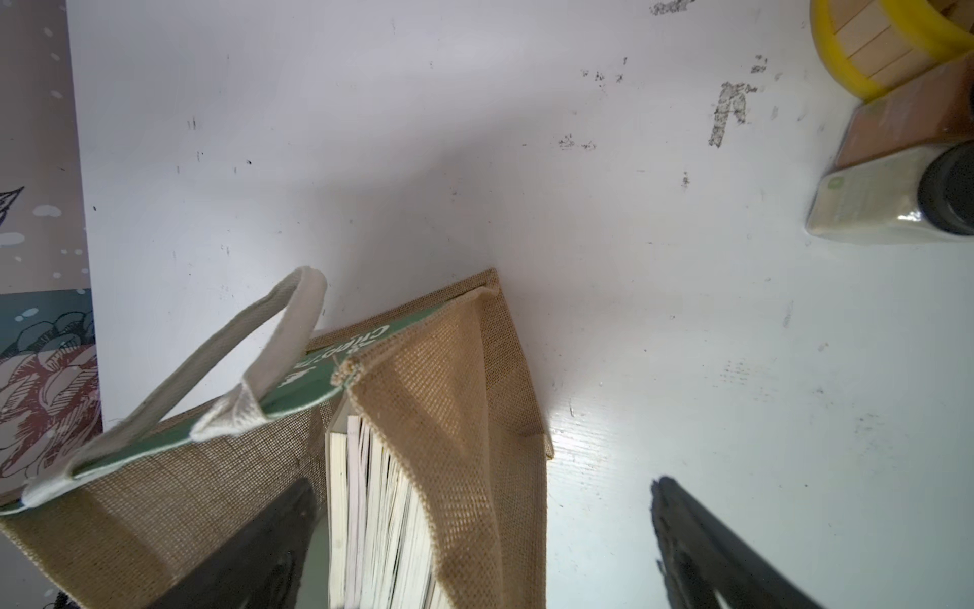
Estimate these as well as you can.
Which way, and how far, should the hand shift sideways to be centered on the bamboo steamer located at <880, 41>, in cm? Right: 24.6 centimeters.
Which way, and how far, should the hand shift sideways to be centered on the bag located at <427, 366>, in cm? Left: 2.6 centimeters.
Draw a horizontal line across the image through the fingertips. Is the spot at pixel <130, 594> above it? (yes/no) No.
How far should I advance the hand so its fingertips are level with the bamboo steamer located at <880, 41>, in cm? About 19.7 centimeters.
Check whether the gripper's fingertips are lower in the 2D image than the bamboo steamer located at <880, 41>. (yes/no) Yes.
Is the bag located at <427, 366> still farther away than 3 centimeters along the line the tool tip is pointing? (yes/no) Yes.
